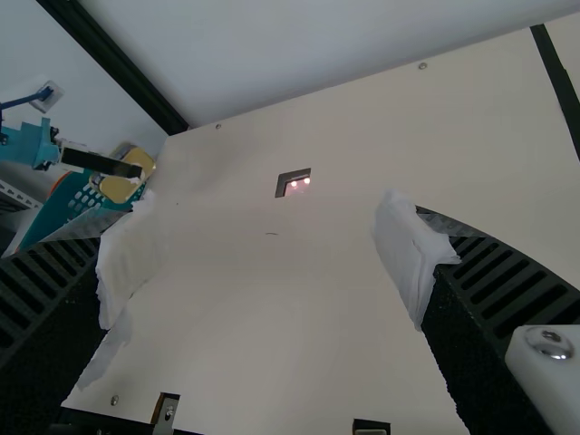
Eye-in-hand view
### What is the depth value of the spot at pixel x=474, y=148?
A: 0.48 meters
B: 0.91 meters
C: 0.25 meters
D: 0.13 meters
A

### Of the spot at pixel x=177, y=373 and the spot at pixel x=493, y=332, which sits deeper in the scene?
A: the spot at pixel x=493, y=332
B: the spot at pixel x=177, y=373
B

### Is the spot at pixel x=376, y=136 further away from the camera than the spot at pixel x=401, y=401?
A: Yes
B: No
A

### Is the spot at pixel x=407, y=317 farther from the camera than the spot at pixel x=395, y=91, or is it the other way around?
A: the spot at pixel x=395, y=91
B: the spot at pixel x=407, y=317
A

